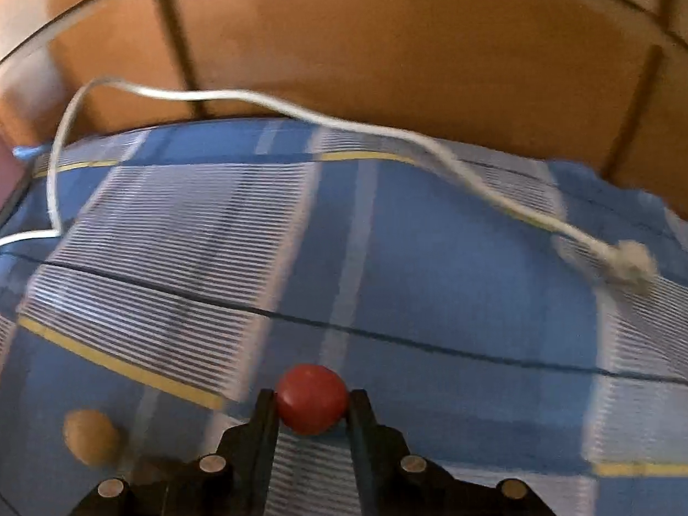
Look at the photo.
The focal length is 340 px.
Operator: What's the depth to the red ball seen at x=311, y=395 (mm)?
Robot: 108 millimetres.
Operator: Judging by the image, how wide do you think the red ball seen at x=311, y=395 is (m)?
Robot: 0.024 metres.
